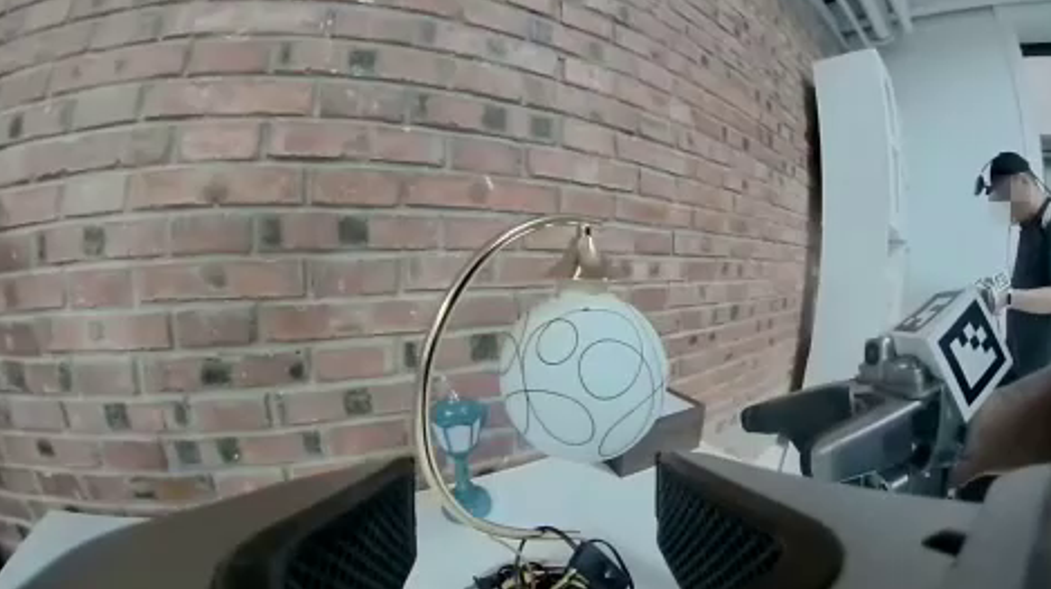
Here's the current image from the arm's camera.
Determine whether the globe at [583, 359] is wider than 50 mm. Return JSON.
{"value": true}
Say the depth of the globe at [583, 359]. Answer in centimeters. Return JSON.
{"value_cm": 21.0}
